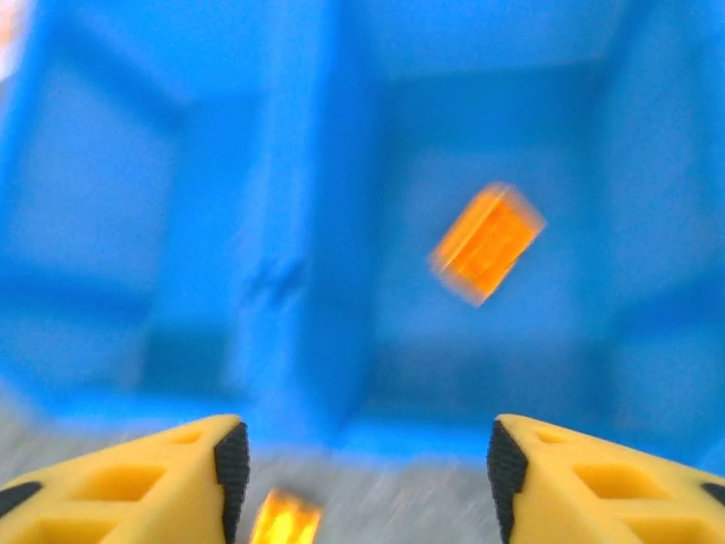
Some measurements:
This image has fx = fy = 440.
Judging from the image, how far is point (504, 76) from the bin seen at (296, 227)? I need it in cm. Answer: 18.8 cm
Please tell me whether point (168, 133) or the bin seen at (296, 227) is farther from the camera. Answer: Point (168, 133)
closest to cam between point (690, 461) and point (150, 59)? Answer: Point (690, 461)
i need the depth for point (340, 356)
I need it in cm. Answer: 19.2 cm
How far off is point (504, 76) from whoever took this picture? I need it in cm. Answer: 27.1 cm
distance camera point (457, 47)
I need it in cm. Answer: 25.3 cm
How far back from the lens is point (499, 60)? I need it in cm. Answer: 26.2 cm
